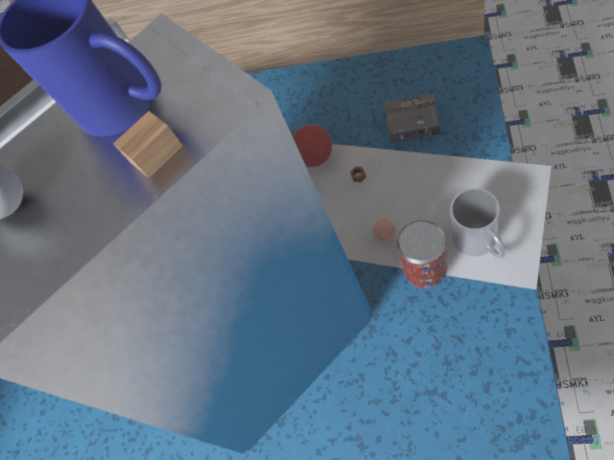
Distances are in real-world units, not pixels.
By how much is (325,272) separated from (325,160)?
40.9 centimetres

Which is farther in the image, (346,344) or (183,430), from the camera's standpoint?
(346,344)

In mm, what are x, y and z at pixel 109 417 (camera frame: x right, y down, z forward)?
(-330, 315, 993)

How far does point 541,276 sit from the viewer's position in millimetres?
1589

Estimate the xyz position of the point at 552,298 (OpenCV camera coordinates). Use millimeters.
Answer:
(672, 188, 1555)

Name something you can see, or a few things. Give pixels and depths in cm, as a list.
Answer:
- block (148,144): 43.8 cm
- box (412,118): 108.1 cm

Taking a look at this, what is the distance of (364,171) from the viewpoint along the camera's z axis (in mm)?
1071

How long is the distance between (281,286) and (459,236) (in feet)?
1.230

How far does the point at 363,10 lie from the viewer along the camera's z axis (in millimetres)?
1266

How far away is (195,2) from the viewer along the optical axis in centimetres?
125.6

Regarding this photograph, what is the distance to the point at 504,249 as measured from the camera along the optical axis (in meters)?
0.879

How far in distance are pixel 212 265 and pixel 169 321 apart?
0.067 metres

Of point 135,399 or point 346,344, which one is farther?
point 346,344

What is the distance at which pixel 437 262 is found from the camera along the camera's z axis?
2.868ft

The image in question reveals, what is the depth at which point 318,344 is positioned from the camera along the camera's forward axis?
0.851 m

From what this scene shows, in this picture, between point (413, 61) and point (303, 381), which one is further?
point (413, 61)

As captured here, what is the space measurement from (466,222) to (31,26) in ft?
2.408

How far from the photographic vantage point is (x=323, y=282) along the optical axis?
739 millimetres
